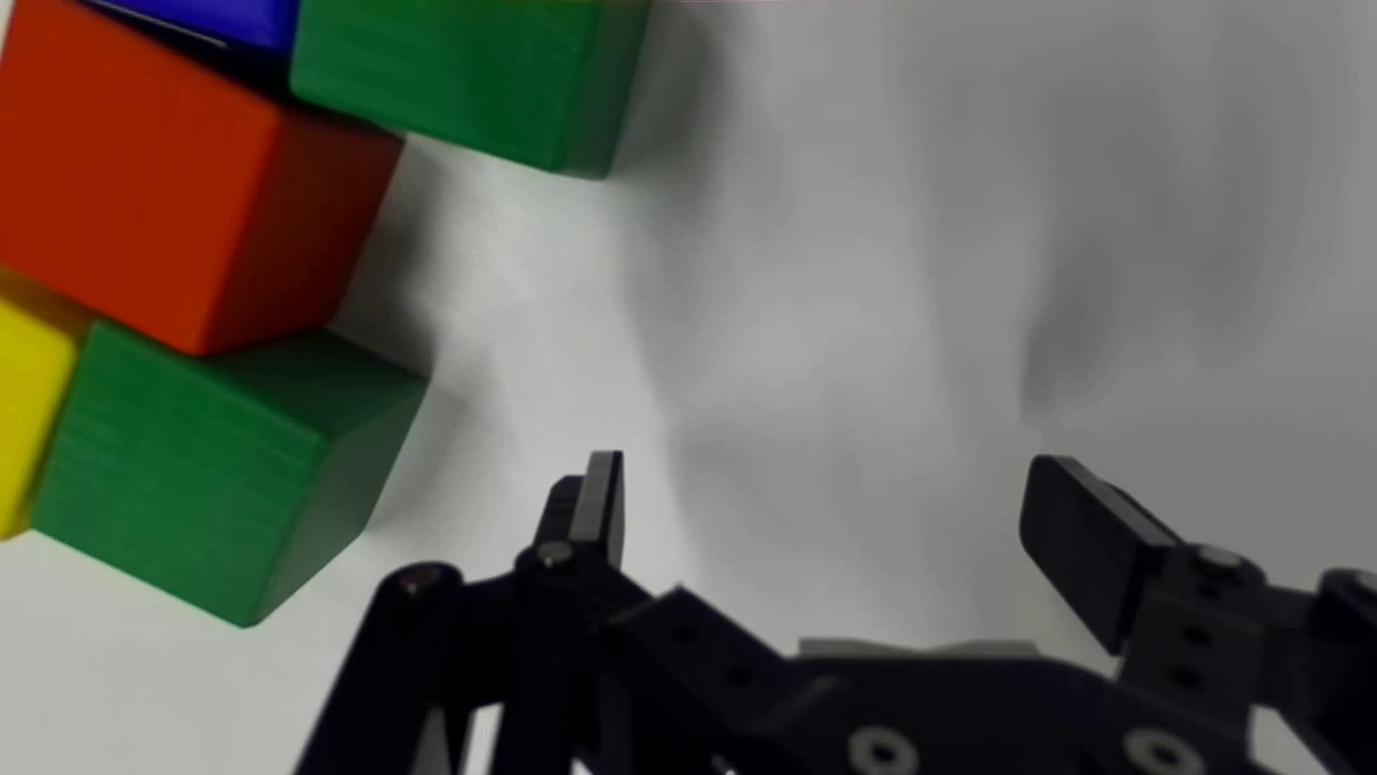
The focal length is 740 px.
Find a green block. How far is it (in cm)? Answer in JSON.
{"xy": [222, 459], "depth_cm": 14.5}
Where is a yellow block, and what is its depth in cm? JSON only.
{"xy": [45, 324], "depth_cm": 14.1}
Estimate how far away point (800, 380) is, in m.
0.186
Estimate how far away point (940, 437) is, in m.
0.187
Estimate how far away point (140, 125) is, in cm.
13.1
